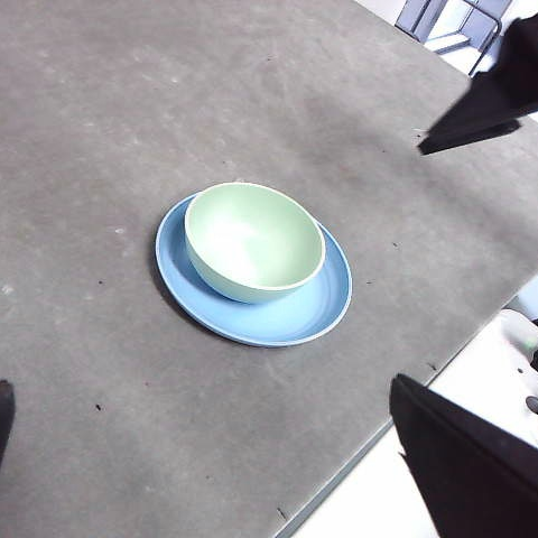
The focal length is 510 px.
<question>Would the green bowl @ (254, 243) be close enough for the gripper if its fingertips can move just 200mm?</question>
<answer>no</answer>
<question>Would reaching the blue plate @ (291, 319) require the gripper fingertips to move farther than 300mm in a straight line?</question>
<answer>yes</answer>
